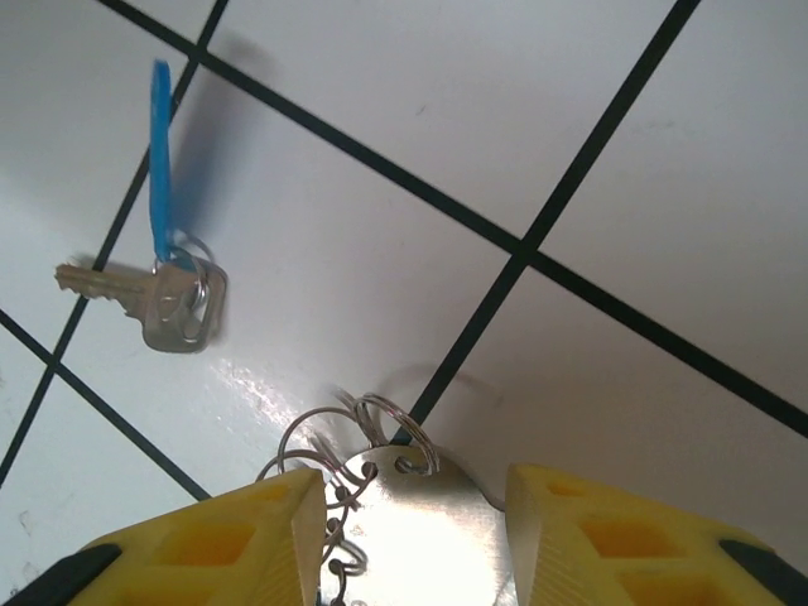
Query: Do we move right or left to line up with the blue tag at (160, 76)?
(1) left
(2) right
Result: 1
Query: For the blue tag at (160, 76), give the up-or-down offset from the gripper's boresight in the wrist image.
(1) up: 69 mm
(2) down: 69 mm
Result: 1
